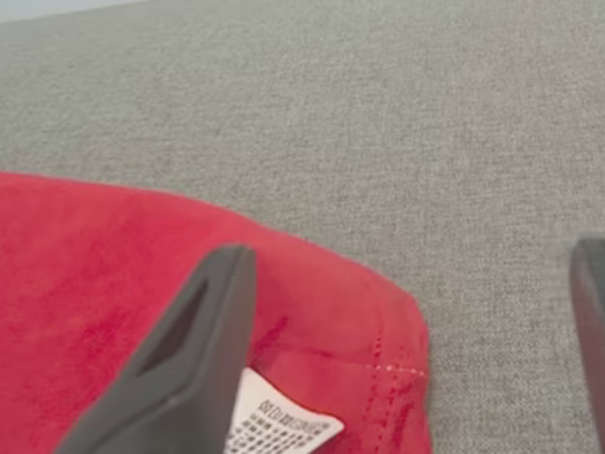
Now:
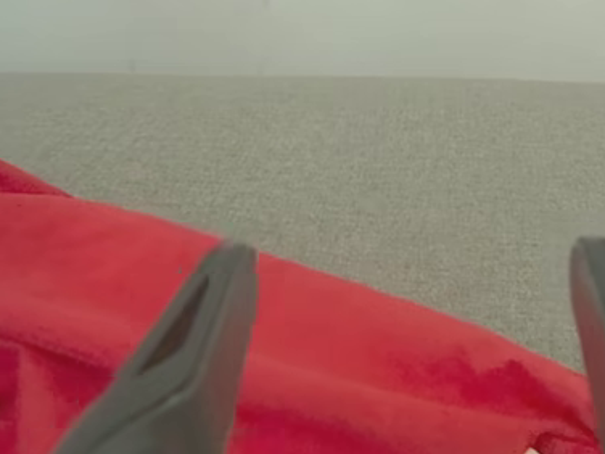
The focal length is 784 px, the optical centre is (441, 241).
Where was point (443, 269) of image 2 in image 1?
[570, 82]
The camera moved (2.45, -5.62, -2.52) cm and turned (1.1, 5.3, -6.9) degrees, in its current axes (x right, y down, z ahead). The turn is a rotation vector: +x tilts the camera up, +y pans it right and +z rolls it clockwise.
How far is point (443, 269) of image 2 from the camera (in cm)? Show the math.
Match in image 1: (570, 82)
Lens distortion: small
With the camera's turn undone = (570, 82) rotated by (-1.1, -5.3, 6.9) degrees = (513, 111)
Shift in y = 111 − 269 = -158 px
Pixels from centre = 111 − 241 = -130 px
Depth = (focal length × move down − pixels from centre × move ahead) ÷ shift = (784 × (-5.62) − (-130) × (-2.52)) ÷ (-158) = (-4406.08 − 327.6) ÷ (-158) = -4733.68 ÷ (-158) = 30.0 cm
